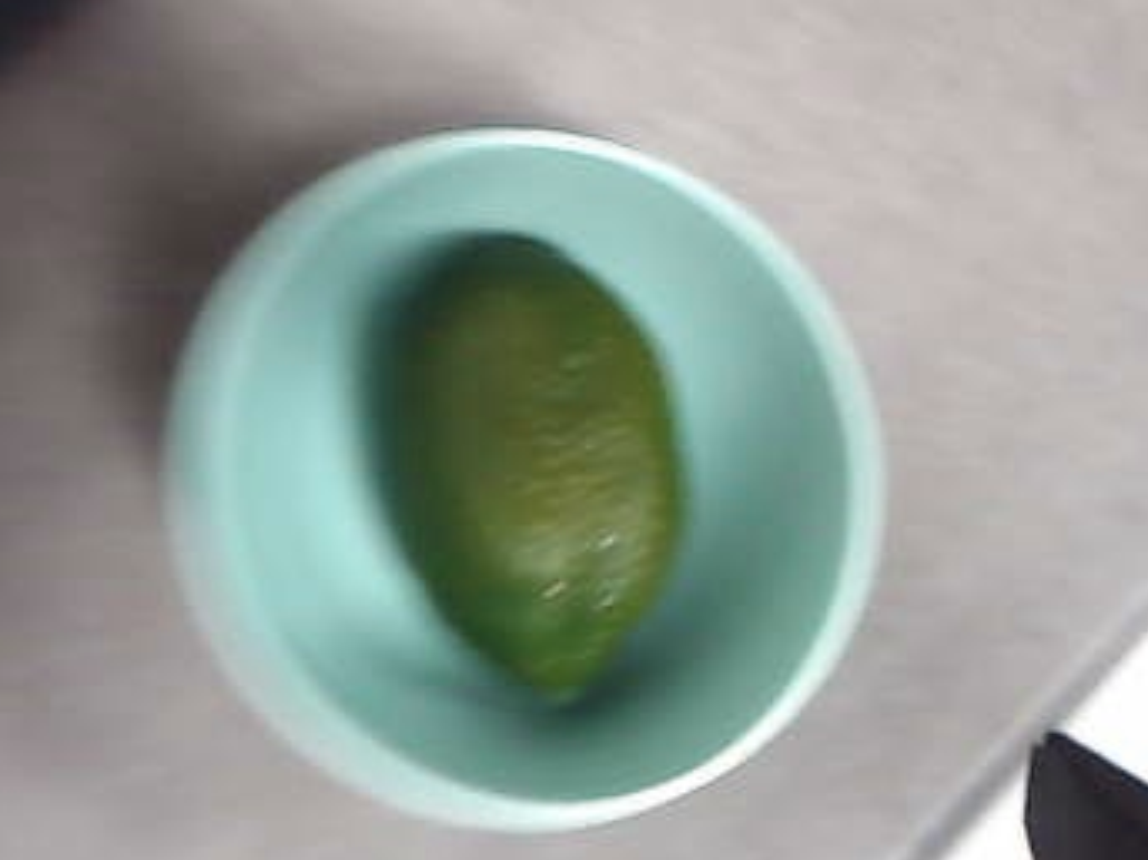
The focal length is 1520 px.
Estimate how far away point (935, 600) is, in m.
0.331
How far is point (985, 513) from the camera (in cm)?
33.5
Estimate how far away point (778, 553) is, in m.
0.286
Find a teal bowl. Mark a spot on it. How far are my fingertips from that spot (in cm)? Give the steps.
Where the fingertips would meet: pixel (516, 784), depth ≈ 12.3 cm
Teal bowl: pixel (349, 627), depth ≈ 29.8 cm
Ahead = object depth − fingertip depth = 29.8 − 12.3 = 17.5 cm
Right of the fingertips ≈ -3.1 cm
Down from the fingertips ≈ 1.1 cm
Straight-line distance = √(ahead² + right² + down²) = √(17.5² + (-3.1)² + 1.1²) = 17.8 cm
